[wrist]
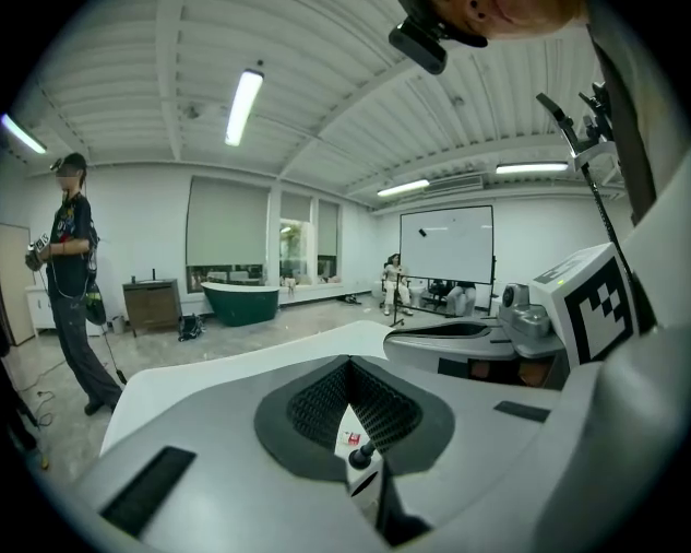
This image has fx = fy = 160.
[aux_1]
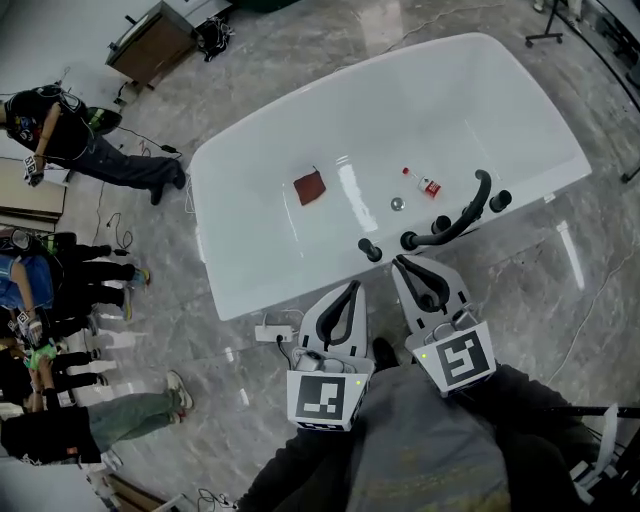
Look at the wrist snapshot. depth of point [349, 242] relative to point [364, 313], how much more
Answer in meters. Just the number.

1.19

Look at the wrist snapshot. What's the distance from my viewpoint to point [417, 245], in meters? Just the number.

2.10

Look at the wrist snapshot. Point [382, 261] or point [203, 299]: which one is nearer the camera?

point [203, 299]

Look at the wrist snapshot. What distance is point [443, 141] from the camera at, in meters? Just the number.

1.84

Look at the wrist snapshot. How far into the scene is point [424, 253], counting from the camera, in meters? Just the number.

2.05

